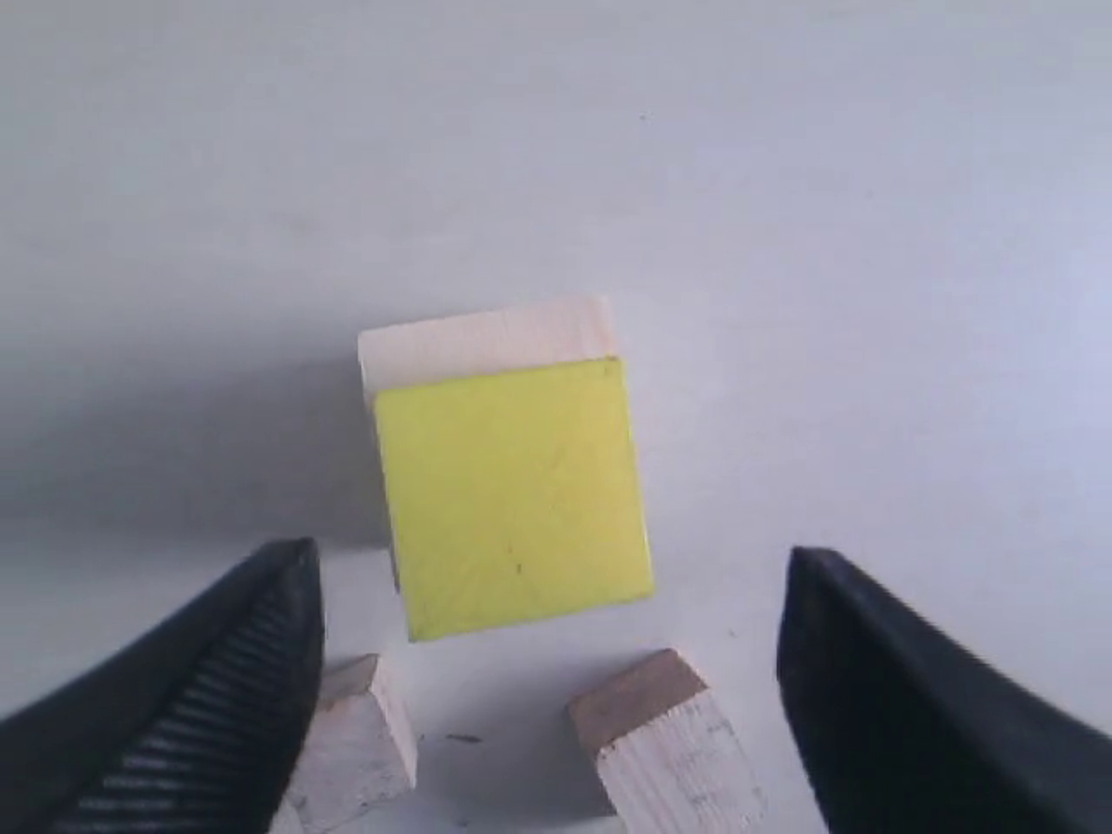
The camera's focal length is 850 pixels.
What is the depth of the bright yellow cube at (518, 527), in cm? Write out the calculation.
Actual size ≈ 5.9 cm
Edge pixels: (496, 375), (532, 619)
Apparent size = √((532 - 496)² + (619 - 375)²) = 247 px
Depth = focal length × actual size / apparent size = 850 × 5.9 / 247 = 20.3 cm
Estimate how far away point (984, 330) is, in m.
0.369
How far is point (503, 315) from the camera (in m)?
0.263
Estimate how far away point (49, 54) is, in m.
0.321
